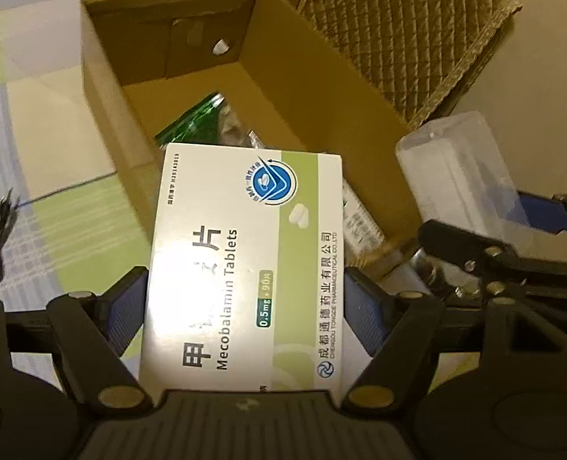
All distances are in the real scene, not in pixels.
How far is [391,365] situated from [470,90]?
852 mm

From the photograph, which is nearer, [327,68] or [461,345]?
[461,345]

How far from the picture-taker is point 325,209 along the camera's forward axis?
158 millimetres

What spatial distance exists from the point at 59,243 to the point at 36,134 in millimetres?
133

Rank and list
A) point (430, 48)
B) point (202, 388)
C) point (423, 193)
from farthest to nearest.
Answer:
point (430, 48) > point (423, 193) > point (202, 388)

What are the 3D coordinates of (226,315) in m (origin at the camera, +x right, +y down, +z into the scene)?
(-0.019, 0.029, 0.142)

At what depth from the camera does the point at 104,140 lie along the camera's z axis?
401 mm

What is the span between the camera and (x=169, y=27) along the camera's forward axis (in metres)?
0.415

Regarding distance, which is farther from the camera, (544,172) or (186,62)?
(544,172)

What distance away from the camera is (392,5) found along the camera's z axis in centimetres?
75.2

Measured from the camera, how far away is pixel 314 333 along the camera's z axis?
0.474ft

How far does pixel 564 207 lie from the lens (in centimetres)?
19.5

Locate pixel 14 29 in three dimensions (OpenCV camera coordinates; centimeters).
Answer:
(-36.1, -26.1, 44.6)

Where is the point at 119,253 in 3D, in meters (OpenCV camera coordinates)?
(-0.144, 0.023, 0.360)

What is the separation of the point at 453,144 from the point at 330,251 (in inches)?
3.78

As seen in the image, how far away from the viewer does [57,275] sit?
331 millimetres

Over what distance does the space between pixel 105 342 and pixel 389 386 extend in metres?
0.055

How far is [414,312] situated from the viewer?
9.8 centimetres

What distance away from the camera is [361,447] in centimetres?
5.5

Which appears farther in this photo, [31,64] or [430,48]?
[430,48]

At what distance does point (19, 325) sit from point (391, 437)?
8.0 centimetres

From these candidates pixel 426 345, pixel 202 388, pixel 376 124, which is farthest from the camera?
pixel 376 124

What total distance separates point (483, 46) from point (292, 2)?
553mm
